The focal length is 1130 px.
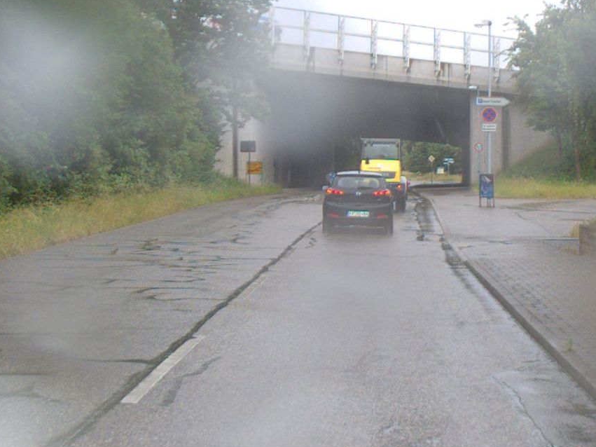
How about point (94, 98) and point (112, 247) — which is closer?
point (112, 247)

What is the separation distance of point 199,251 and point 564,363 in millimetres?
11710

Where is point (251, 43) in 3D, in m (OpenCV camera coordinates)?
(-2.44, -8.92, 58.69)

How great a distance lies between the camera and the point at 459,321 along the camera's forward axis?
1144cm

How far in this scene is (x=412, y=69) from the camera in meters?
76.1

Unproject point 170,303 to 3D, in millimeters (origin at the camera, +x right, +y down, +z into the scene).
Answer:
(-1392, 831, 12614)

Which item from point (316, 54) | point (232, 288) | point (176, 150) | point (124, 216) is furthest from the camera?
point (316, 54)

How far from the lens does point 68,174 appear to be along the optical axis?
3395 centimetres

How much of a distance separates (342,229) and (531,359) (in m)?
17.8

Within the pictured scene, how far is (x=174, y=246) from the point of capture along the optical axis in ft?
68.8

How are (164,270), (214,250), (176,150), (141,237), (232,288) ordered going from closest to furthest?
(232,288)
(164,270)
(214,250)
(141,237)
(176,150)

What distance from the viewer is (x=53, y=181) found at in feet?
104

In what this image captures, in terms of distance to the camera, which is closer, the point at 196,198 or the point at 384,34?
the point at 196,198

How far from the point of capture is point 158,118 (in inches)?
1641

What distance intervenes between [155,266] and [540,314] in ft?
24.7

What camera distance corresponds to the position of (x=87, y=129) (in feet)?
104

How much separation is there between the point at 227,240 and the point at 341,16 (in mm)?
52630

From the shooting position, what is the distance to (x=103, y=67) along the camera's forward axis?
31546mm

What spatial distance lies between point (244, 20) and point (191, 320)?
4783 cm

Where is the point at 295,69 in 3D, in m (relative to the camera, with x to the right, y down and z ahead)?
(-0.15, -9.43, 72.44)

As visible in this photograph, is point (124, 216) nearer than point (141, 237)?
No

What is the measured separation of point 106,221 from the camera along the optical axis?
27005 millimetres

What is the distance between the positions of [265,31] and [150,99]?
18.3 metres
